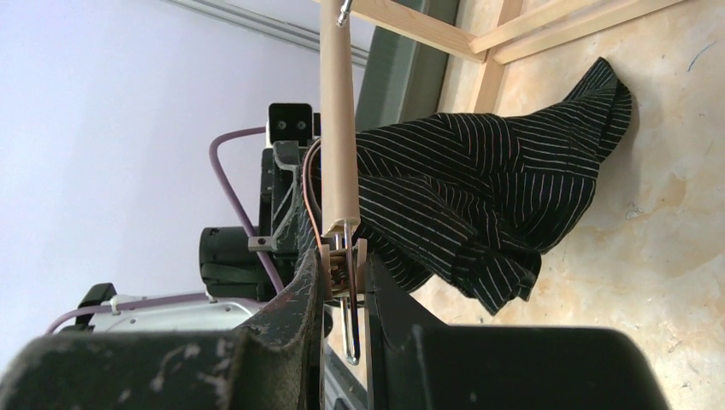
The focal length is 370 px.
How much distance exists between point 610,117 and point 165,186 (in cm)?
79.7

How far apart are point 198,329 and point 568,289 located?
34.4 cm

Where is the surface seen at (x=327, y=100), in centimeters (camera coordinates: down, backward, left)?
(-4.5, -15.6, 1.5)

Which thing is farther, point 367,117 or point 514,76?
point 367,117

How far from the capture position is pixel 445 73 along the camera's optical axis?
539 millimetres

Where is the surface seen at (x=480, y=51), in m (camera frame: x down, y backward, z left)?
(-0.168, -0.397, -0.127)

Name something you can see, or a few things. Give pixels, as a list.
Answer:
- hanger (338, 128)

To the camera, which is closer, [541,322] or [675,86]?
[675,86]

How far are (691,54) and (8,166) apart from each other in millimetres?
1001

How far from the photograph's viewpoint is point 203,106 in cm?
81.7

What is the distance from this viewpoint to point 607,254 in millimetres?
251

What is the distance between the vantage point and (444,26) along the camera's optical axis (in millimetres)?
387

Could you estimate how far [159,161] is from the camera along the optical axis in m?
0.783

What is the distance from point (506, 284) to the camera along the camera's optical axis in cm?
17.6

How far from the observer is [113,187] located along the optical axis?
2.473 ft

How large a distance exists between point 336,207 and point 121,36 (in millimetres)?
881

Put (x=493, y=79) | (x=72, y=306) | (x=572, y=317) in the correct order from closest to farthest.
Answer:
(x=572, y=317) → (x=493, y=79) → (x=72, y=306)

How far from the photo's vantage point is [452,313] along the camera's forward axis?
1.327 ft
